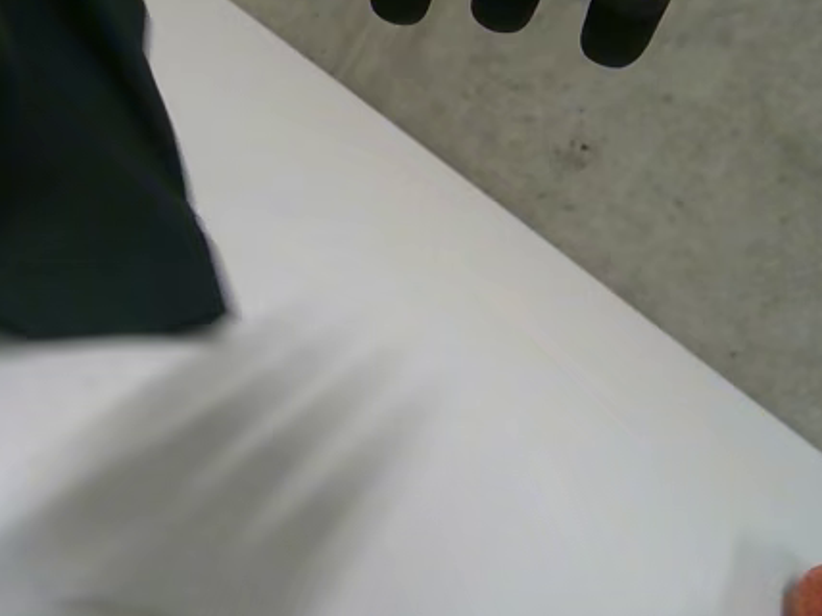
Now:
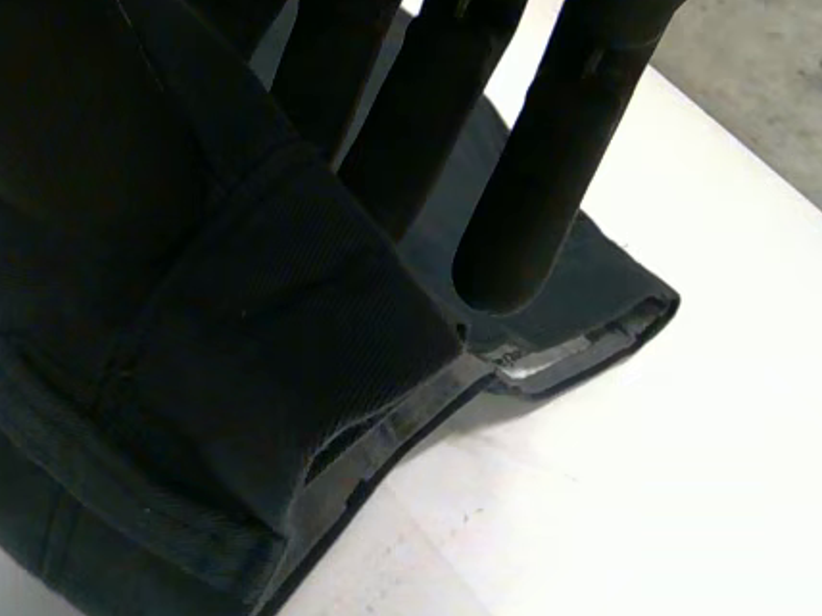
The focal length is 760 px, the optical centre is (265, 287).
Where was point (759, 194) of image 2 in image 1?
[529, 273]
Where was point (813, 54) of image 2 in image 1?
[563, 134]
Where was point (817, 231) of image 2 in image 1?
[586, 302]
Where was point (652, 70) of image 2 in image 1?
[429, 156]
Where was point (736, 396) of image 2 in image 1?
[489, 506]
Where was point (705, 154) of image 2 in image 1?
[477, 239]
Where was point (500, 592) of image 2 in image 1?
out of view
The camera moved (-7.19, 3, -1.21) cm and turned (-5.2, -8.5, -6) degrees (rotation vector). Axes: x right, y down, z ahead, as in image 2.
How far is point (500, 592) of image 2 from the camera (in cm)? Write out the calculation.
Same point in image 1: out of view, so can't triangulate
Depth by eye ≈ 21.9 cm
